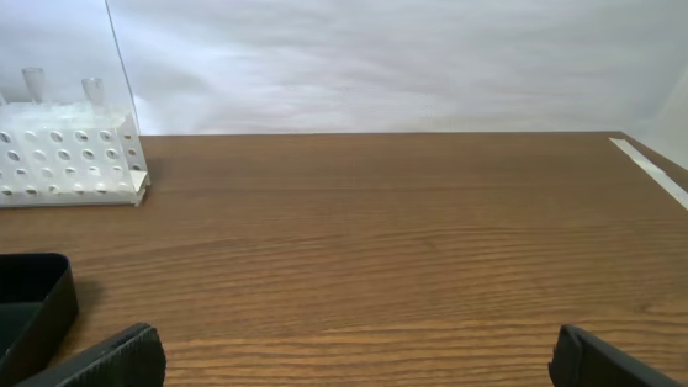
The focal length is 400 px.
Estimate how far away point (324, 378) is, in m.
0.274
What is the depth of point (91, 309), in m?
0.312
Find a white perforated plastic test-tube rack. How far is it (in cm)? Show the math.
Pixel: (54, 154)
Endpoints: (54, 104), (56, 205)
Size in the image = sqrt((56 - 54)^2 + (205 - 104)^2) = 101 px
Actual size: about 10.3 cm
Depth = focal length * actual size / size in the image = 400 * 10.3 / 101 = 40.8 cm
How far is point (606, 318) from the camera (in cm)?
33.6
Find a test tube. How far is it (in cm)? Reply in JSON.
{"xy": [32, 73], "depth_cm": 50.7}
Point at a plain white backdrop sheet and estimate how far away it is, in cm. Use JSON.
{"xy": [243, 65], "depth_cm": 54.9}
